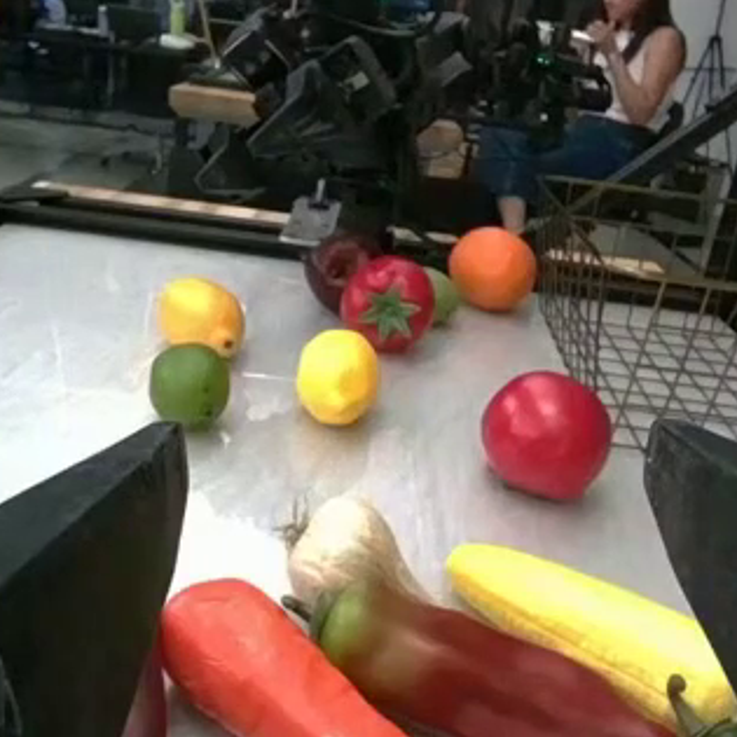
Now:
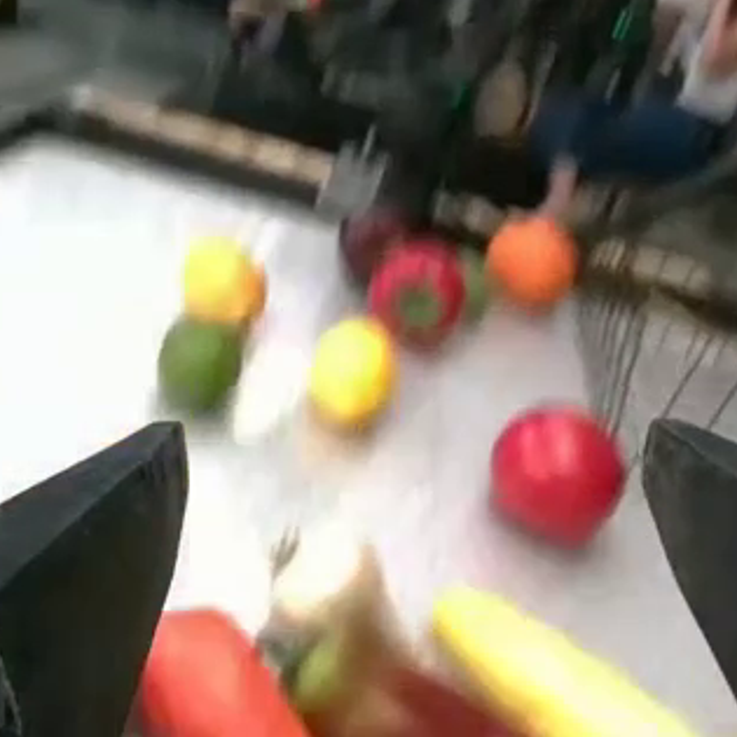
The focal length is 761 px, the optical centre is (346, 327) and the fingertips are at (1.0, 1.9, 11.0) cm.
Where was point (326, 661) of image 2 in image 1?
[352, 611]
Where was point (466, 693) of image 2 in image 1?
[495, 625]
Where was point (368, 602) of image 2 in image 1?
[386, 557]
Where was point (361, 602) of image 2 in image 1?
[379, 557]
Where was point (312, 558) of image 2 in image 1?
[325, 524]
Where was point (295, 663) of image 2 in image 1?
[322, 617]
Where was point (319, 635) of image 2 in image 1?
[342, 590]
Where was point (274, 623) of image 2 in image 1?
[296, 586]
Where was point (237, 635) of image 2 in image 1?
[261, 598]
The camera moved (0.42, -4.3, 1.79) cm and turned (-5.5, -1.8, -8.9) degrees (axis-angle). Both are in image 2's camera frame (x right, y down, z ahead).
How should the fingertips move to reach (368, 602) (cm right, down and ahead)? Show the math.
Same point in image 1: (386, 557)
Lens distortion: small
With the camera's turn undone = (386, 557) rotated by (5.5, 1.8, 8.9) degrees = (379, 485)
Disparity in y = 485 - 602 = -117 px
Pixels from centre = 485 - 327 = 158 px
Depth = (focal length × move down - pixels from centre × move ahead) / disparity = (761 × (-4.3) - 158 × 1.79) / (-117) = (-3272.3 - 282.82) / (-117) = -3555.12 / (-117) = 30.4 cm
Right of the camera = (x - centre x) × depth / focal length = (368 - 346) × 30.4 / 761 = 0.9 cm
Down from the camera = (y - centre y) × depth / focal length = (602 - 327) × 30.4 / 761 = 11.0 cm
From the fingertips = (right, down, depth) - fingertips = (0.9, 11.0, 30.4) - (1.0, 1.9, 11.0) = (-0.1, 9.1, 19.4) cm
Between the fingers? no
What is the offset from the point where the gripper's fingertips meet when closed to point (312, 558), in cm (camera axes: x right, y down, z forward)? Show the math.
Same point in image 1: (325, 524)
Lens distortion: small
With the camera's turn undone = (325, 524) rotated by (5.5, 1.8, 8.9) degrees = (325, 444)
Disparity in y = 444 - 558 = -114 px
Pixels from centre = 444 - 327 = 117 px
Depth = (focal length × move down - pixels from centre × move ahead) / disparity = (761 × (-4.3) - 117 × 1.79) / (-114) = (-3272.3 - 209.43) / (-114) = -3481.73 / (-114) = 30.5 cm
Right of the camera = (x - centre x) × depth / focal length = (312 - 346) × 30.5 / 761 = -1.4 cm
Down from the camera = (y - centre y) × depth / focal length = (558 - 327) × 30.5 / 761 = 9.3 cm
From the fingertips = (right, down, depth) - fingertips = (-1.4, 9.3, 30.5) - (1.0, 1.9, 11.0) = (-2.4, 7.4, 19.5) cm
Between the fingers? no
